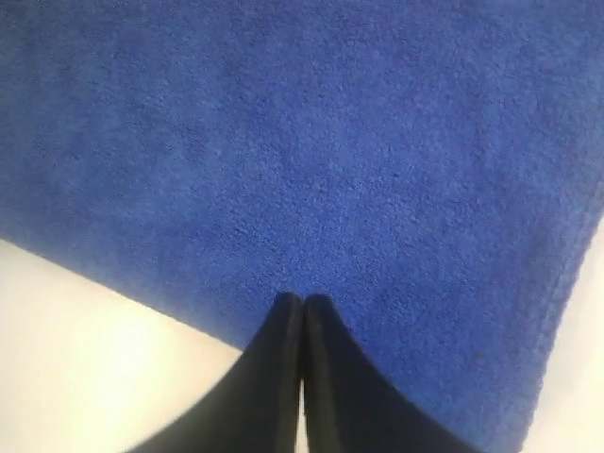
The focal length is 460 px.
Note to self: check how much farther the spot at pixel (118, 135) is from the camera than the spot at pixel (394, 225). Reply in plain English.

The camera's distance to the spot at pixel (118, 135) is greater than its distance to the spot at pixel (394, 225) by 3.2 centimetres.

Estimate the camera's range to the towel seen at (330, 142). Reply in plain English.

The camera is separated from the towel seen at (330, 142) by 16.7 centimetres.

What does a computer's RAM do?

It temporarily holds the data and programs the computer is using.

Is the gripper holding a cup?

No, there's no cup.

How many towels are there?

There is one towel.

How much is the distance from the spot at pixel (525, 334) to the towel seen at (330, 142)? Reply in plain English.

The towel seen at (330, 142) lies at a distance from the spot at pixel (525, 334) of about 9.1 centimetres.

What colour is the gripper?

Black or dark grey.

